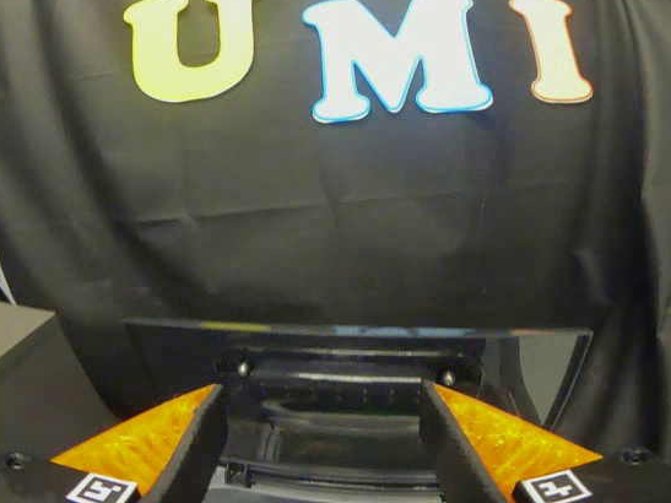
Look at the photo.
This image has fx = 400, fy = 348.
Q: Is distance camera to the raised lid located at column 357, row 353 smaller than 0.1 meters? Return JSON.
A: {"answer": false}
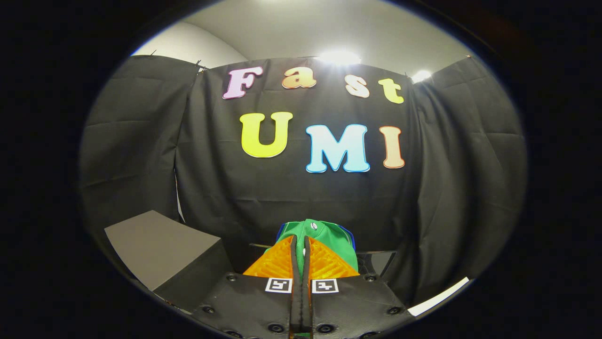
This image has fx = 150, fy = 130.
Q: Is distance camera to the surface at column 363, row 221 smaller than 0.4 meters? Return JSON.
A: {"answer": false}
